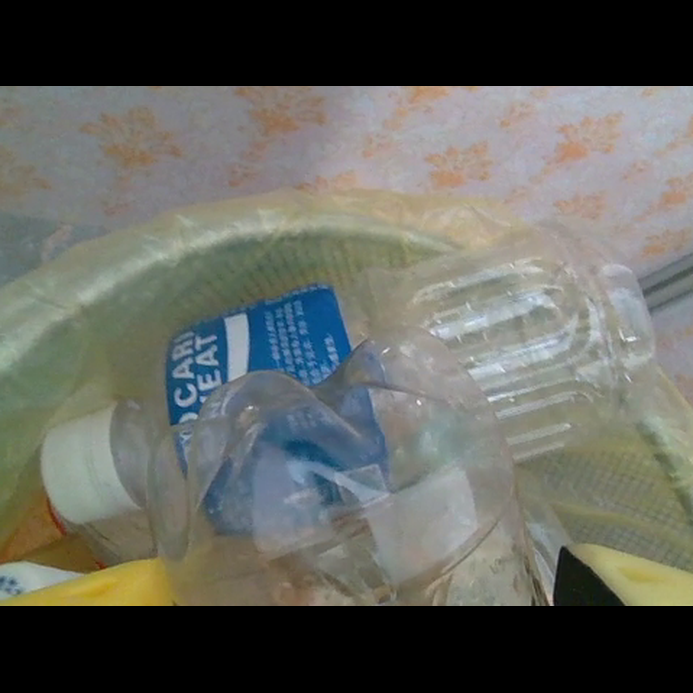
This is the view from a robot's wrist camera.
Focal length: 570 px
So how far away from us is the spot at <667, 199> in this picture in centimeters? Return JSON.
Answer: {"estimate_cm": 50.2}
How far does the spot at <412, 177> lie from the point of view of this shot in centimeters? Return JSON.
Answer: {"estimate_cm": 42.7}
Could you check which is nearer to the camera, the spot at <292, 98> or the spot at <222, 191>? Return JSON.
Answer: {"estimate": "spot at <292, 98>"}
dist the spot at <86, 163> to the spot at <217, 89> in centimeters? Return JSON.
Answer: {"estimate_cm": 10.4}
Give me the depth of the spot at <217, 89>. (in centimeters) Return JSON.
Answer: {"estimate_cm": 33.0}
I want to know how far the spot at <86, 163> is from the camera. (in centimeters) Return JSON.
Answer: {"estimate_cm": 36.6}
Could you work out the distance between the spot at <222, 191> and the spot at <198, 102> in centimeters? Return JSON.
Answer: {"estimate_cm": 8.0}
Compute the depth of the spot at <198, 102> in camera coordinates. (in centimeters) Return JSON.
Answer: {"estimate_cm": 33.5}
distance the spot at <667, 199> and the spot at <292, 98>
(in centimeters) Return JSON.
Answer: {"estimate_cm": 35.5}
